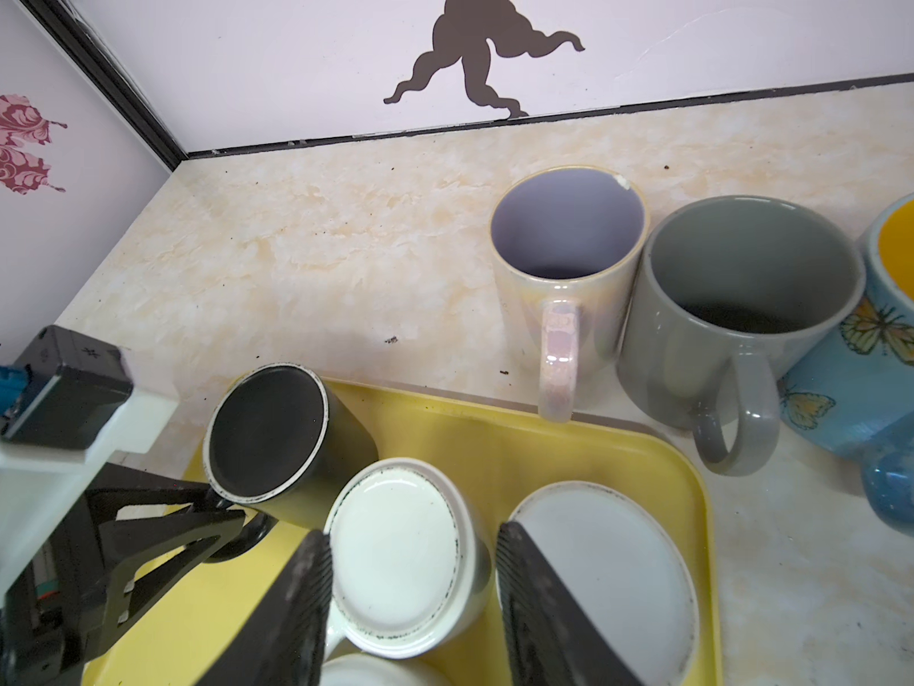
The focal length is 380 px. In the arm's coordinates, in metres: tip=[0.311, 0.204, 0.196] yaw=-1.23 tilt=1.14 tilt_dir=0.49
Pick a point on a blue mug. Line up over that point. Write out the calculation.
Blue mug: at (852, 377)
Spot straight below the gripper: (483, 586)
Offset right in the picture ≈ 0.182 m
Offset up in the picture ≈ 0.070 m
Picture right, in the arm's axes = (cos(yaw), sin(yaw)) = (cos(-1.23), sin(-1.23)) = (0.334, -0.942)
Picture up, in the arm's axes = (-sin(yaw), cos(yaw)) = (0.942, 0.334)
Move = offset right · picture right + offset up · picture up = 0.182 · (0.334, -0.942) + 0.070 · (0.942, 0.334) = (0.127, -0.148) m
New position = tip + move = (0.311, 0.204) + (0.127, -0.148) = (0.438, 0.056) m
Length of the move = √(0.127² + (-0.148)²) = 0.195 m
Lined up to begin with (within 0.02 m)? 0.195 ≥ 0.02, so no
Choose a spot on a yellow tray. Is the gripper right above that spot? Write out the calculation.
Yellow tray: at (502, 453)
Spot straight below the gripper: (483, 586)
Offset right in the picture ≈ 0.014 m
Offset up in the picture ≈ 0.079 m
Picture right, in the arm's axes = (cos(yaw), sin(yaw)) = (cos(-1.23), sin(-1.23)) = (0.334, -0.942)
Picture up, in the arm's axes = (-sin(yaw), cos(yaw)) = (0.942, 0.334)
Move = offset right · picture right + offset up · picture up = 0.014 · (0.334, -0.942) + 0.079 · (0.942, 0.334) = (0.079, 0.013) m
New position = tip + move = (0.311, 0.204) + (0.079, 0.013) = (0.390, 0.217) m
Length of the move = √(0.079² + 0.013²) = 0.080 m
Lined up (within 0.02 m)? 0.080 ≥ 0.02, so no
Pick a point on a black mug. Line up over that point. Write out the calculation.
Black mug: at (288, 446)
Spot straight below the gripper: (483, 586)
Offset right in the picture ≈ -0.098 m
Offset up in the picture ≈ 0.064 m
Picture right, in the arm's axes = (cos(yaw), sin(yaw)) = (cos(-1.23), sin(-1.23)) = (0.334, -0.942)
Picture up, in the arm's axes = (-sin(yaw), cos(yaw)) = (0.942, 0.334)
Move = offset right · picture right + offset up · picture up = -0.098 · (0.334, -0.942) + 0.064 · (0.942, 0.334) = (0.028, 0.114) m
New position = tip + move = (0.311, 0.204) + (0.028, 0.114) = (0.339, 0.318) m
Length of the move = √(0.028² + 0.114²) = 0.117 m
Lined up to begin with (within 0.02 m)? 0.117 ≥ 0.02, so no
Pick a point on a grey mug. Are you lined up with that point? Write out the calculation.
Grey mug: at (749, 272)
Spot straight below the gripper: (483, 586)
Offset right in the picture ≈ 0.170 m
Offset up in the picture ≈ 0.134 m
Picture right, in the arm's axes = (cos(yaw), sin(yaw)) = (cos(-1.23), sin(-1.23)) = (0.334, -0.942)
Picture up, in the arm's axes = (-sin(yaw), cos(yaw)) = (0.942, 0.334)
Move = offset right · picture right + offset up · picture up = 0.170 · (0.334, -0.942) + 0.134 · (0.942, 0.334) = (0.183, -0.115) m
New position = tip + move = (0.311, 0.204) + (0.183, -0.115) = (0.494, 0.089) m
Length of the move = √(0.183² + (-0.115)²) = 0.216 m
Lined up (within 0.02 m)? 0.216 ≥ 0.02, so no
